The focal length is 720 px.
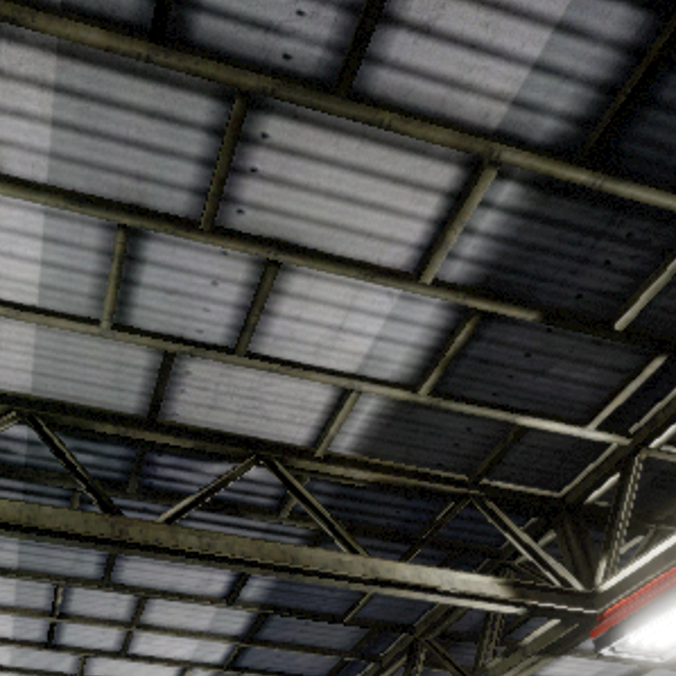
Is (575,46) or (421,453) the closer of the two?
(575,46)

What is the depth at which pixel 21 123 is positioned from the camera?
12.9ft

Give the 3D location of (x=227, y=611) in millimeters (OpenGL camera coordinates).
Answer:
(-1292, -3210, -8006)

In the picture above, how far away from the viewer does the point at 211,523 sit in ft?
22.0

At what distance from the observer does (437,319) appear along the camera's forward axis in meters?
5.18

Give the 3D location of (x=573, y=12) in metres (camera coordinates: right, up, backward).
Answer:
(1.06, 1.49, -3.93)

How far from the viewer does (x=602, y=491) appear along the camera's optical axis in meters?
6.45

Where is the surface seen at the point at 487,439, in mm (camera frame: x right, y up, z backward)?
(1190, -870, -6124)

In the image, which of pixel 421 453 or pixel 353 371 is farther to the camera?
pixel 421 453

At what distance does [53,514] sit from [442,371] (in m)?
2.95

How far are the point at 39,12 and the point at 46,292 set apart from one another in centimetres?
176

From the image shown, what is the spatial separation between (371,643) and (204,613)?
2.23 m

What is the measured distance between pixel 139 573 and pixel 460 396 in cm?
398

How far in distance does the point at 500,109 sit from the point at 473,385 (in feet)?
6.97

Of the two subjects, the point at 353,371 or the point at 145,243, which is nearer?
the point at 145,243

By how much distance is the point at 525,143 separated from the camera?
4.36m

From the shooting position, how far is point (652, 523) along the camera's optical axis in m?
6.96

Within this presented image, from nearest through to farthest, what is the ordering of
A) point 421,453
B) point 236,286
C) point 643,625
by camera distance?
point 236,286, point 643,625, point 421,453

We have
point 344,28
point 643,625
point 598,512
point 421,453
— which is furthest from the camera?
point 598,512

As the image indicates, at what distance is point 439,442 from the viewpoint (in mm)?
6098

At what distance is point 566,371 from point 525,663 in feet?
9.31

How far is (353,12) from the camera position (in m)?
3.79

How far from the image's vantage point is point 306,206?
4470 millimetres
